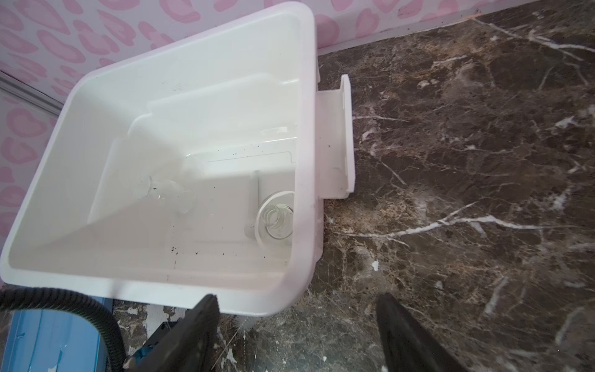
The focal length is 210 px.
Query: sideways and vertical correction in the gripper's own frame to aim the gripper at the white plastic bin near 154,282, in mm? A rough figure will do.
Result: 96 to the left, then 32 down
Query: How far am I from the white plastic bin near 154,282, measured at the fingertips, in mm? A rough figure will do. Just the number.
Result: 109
